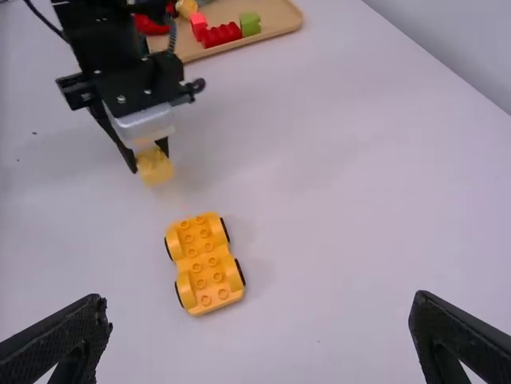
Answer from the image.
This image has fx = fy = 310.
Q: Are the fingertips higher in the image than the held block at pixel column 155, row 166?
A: No.
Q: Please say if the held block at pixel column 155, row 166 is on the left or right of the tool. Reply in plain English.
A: Relative to my fingers, the held block at pixel column 155, row 166 is on my left.
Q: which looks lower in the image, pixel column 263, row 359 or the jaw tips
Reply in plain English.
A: Pixel column 263, row 359 is lower in the image.
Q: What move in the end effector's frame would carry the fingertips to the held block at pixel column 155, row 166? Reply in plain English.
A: The fingertips will meet the held block at pixel column 155, row 166 after a gripper-frame move of 0.104 m to the left, 0.039 m down and 0.228 m forward.
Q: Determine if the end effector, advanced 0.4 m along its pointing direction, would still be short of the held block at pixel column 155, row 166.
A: No
